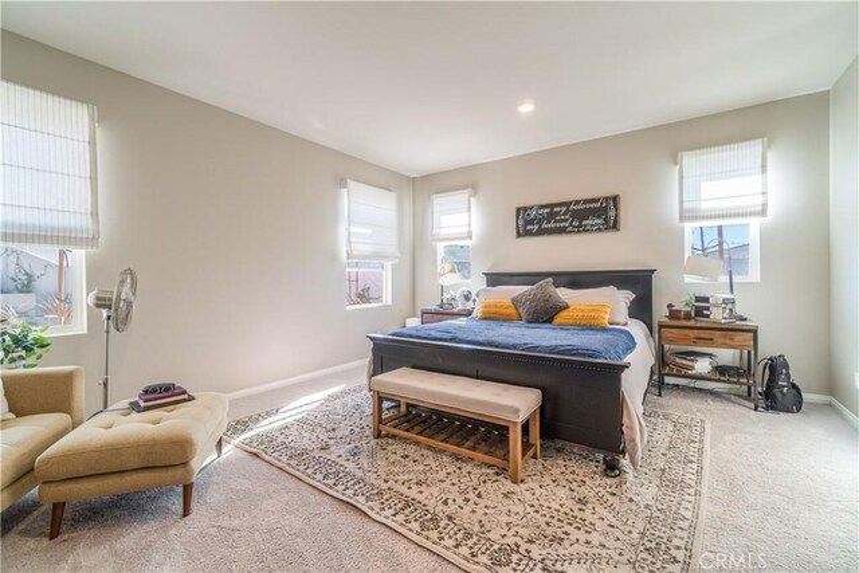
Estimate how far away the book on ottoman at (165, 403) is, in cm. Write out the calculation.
Opposite edges: (128, 407), (194, 399)
Actual span: about 38.7 cm
Span in pixels = sqrt((194 - 128)^2 + (407 - 399)^2) = 66 px
Focal length: about 360 px
Distance = focal length * actual span / span in pixels = 360 * 38.7 / 66 = 211.1 cm
